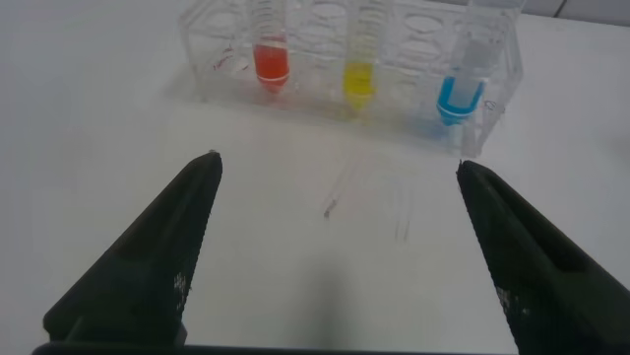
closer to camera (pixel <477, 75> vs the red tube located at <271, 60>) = Pixel <477, 75>
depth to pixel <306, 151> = 0.260 m
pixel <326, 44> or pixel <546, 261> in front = Pixel <546, 261>
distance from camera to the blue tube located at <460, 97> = 0.224 m
